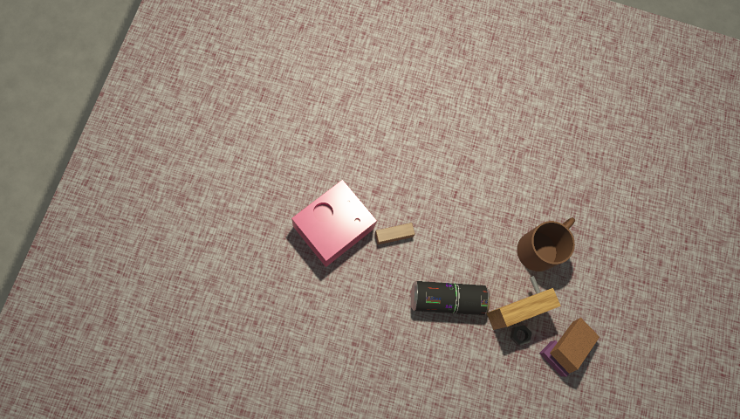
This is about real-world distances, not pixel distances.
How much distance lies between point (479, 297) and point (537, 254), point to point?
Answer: 125 mm
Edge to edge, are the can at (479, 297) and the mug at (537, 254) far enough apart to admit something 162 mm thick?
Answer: no
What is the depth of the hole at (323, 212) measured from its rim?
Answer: 12 mm
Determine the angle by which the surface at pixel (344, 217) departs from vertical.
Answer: 90°
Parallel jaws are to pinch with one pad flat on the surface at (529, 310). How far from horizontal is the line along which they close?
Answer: 90°
